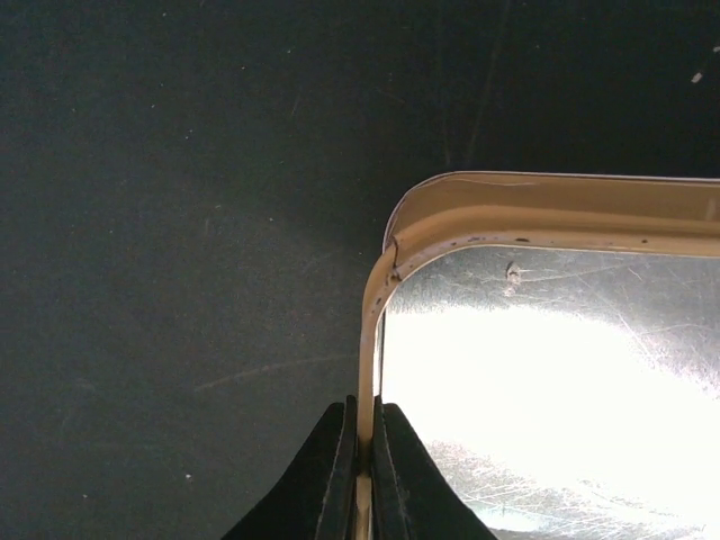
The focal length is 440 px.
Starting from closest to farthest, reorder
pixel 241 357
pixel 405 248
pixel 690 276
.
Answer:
pixel 405 248 → pixel 690 276 → pixel 241 357

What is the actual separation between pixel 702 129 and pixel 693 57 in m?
0.02

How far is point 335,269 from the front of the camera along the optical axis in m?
0.13

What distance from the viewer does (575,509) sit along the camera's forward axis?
0.15m

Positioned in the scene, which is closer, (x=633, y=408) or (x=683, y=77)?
(x=683, y=77)

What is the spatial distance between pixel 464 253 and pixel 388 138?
1.44 inches

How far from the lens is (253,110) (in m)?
0.12

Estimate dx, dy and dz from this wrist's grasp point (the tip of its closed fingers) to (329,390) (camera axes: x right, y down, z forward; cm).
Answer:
(-1.1, 0.5, 4.7)

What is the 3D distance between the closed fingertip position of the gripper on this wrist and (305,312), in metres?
0.05

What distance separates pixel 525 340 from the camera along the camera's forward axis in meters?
0.13

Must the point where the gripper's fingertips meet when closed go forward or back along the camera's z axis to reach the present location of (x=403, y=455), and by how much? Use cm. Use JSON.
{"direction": "back", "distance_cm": 2.8}

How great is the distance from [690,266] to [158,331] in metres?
0.16

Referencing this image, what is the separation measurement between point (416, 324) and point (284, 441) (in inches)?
2.59

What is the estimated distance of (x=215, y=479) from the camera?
16.4cm

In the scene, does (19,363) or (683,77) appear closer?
(683,77)

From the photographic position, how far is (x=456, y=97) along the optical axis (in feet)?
0.35

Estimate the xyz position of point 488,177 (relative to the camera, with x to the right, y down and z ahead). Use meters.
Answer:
(0.031, -0.023, 0.106)

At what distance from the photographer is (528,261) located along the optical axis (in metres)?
0.12

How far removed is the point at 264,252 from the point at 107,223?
0.05 meters

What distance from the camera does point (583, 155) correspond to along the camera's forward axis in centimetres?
10.8

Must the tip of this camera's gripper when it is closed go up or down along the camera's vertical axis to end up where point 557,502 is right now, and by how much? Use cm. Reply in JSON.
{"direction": "down", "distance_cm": 4.3}

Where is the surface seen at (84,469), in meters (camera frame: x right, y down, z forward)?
(-0.109, 0.077, 0.171)

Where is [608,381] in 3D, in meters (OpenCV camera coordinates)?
(0.073, 0.032, 0.128)

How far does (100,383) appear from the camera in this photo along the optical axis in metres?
0.15

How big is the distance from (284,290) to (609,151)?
0.09 metres

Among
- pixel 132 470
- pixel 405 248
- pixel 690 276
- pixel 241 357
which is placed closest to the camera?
pixel 405 248

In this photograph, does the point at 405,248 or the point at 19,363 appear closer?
the point at 405,248
